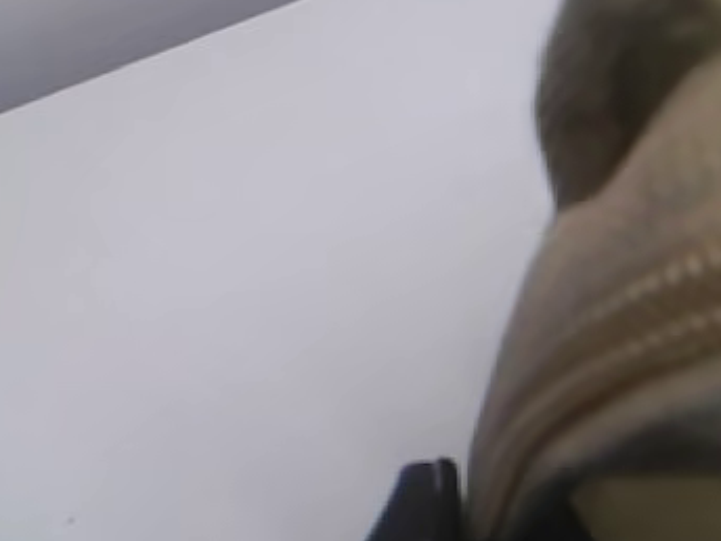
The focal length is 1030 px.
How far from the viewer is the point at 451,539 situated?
0.098 meters

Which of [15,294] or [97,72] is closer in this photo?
[15,294]

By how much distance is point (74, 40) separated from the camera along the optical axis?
17.28 inches

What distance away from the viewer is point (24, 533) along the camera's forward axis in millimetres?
271

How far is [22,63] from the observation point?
0.429 meters

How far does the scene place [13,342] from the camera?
1.042 feet

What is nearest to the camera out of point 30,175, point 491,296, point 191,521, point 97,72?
point 191,521

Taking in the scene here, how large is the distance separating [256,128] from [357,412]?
0.137 m

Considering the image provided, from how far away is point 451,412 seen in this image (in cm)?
28.8

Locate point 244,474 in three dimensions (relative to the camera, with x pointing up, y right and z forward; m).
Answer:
(-0.054, -0.031, 0.278)

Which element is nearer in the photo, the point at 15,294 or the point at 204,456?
the point at 204,456

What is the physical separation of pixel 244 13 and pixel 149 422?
252mm

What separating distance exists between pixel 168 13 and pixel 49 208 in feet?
0.452

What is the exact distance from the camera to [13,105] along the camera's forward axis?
0.437 m

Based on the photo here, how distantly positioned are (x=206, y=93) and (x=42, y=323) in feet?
0.400

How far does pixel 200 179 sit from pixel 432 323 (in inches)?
4.19

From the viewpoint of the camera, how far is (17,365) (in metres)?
0.311

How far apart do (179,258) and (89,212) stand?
40 mm

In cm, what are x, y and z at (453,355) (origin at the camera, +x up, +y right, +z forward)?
(-2.5, 2.7, 30.2)

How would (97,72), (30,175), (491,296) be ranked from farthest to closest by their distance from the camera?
(97,72) > (30,175) > (491,296)

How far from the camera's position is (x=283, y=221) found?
34.8 cm

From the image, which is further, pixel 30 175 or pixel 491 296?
pixel 30 175

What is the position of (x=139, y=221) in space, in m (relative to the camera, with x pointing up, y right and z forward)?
(0.016, -0.073, 0.353)
